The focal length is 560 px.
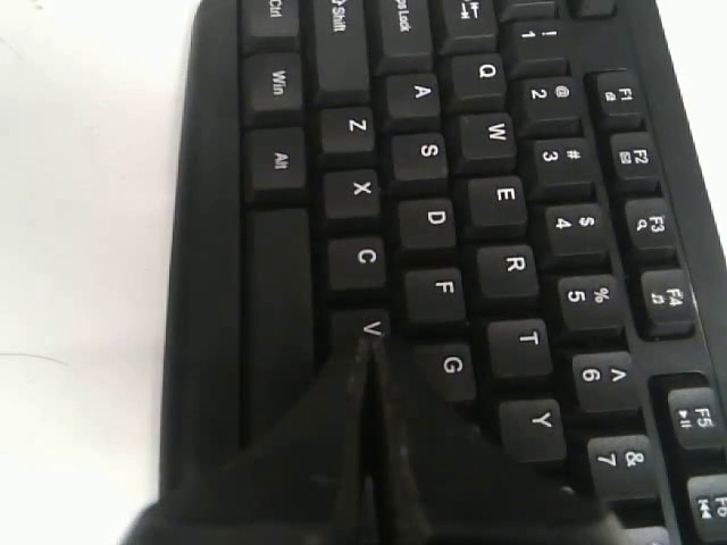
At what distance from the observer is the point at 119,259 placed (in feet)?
0.53

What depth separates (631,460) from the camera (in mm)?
128

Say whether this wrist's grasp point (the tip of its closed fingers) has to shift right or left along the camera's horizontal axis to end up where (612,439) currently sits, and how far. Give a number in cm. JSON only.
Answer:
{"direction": "right", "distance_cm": 5.6}

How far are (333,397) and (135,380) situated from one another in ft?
0.29

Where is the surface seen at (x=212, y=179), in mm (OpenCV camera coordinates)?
(-41, -19, 154)

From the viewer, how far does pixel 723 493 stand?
0.412ft

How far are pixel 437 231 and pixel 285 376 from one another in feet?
0.17

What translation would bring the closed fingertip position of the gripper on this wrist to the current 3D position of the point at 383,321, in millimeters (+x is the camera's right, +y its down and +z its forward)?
(4, -16, 18)

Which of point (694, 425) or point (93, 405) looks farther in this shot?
point (93, 405)

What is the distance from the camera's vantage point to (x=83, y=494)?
14.5 centimetres

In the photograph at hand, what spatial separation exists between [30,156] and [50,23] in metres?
0.05

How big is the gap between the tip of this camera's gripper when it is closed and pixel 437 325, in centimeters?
2.9

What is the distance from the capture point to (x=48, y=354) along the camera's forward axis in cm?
15.5

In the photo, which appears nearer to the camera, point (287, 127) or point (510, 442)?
point (510, 442)

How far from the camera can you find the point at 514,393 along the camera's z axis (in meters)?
0.13

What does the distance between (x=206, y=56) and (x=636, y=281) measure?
0.13 m

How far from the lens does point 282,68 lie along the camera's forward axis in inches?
6.29

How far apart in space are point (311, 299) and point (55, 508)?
85 millimetres

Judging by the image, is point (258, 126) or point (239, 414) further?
point (258, 126)

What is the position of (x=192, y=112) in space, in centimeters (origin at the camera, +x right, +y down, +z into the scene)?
(-4.9, -3.9, 16.2)

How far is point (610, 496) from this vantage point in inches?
4.95

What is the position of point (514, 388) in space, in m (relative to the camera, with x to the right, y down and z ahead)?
(0.036, 0.033, 0.134)

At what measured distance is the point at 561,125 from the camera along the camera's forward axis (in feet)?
0.51

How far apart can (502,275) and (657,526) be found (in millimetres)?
64

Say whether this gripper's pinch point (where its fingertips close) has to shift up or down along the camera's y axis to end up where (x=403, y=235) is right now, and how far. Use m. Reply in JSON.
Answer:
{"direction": "up", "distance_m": 0.037}
